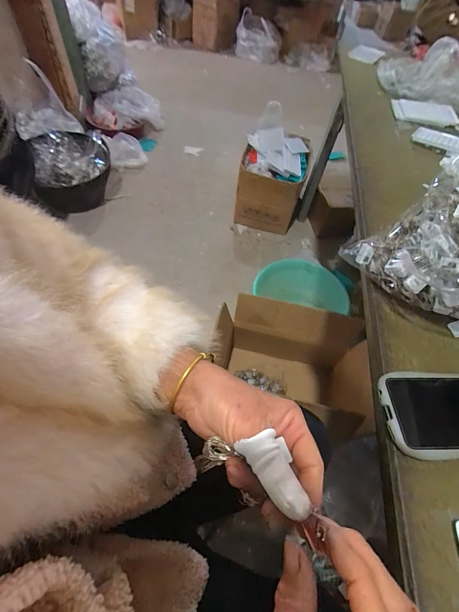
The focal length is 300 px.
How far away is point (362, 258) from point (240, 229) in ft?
3.685

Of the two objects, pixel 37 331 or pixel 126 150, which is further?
pixel 126 150

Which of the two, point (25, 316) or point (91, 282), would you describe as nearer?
point (25, 316)

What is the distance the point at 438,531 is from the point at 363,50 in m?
1.329

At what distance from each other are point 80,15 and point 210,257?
143.3 centimetres

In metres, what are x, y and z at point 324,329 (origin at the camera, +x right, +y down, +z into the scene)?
(0.290, 0.070, 0.908)

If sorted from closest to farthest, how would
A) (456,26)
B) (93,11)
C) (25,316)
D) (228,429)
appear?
(25,316)
(228,429)
(456,26)
(93,11)

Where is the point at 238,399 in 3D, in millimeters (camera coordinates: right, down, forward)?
(7, 73, 231)

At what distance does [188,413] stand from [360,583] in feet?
0.495

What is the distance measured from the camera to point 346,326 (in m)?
0.880

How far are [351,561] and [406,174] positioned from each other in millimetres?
634

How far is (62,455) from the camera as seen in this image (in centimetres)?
17.5

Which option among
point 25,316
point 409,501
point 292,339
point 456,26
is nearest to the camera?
point 25,316

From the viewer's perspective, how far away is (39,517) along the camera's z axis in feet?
0.530

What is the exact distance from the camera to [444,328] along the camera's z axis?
1.261 ft

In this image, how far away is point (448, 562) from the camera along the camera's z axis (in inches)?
9.80

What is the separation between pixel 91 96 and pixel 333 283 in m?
1.817

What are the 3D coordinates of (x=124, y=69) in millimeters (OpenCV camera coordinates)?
(-633, -1425, 1792)

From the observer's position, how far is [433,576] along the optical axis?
0.244m

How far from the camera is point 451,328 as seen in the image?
384mm

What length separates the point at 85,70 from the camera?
1.692 metres

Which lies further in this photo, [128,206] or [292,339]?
[128,206]

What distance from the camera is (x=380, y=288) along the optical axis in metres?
0.406
